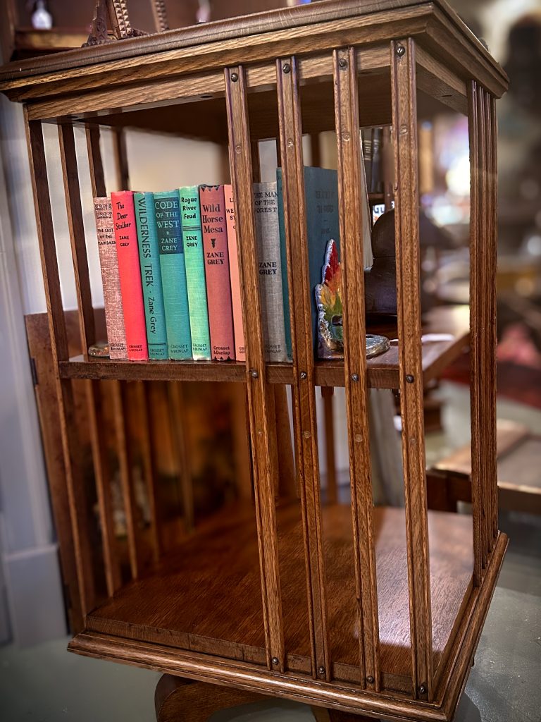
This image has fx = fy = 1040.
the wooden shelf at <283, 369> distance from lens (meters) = 1.144
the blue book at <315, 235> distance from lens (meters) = 1.149
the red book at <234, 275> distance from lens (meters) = 1.166
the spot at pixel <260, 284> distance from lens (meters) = 1.145
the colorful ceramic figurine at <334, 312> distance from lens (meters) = 1.156
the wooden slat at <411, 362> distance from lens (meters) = 1.074
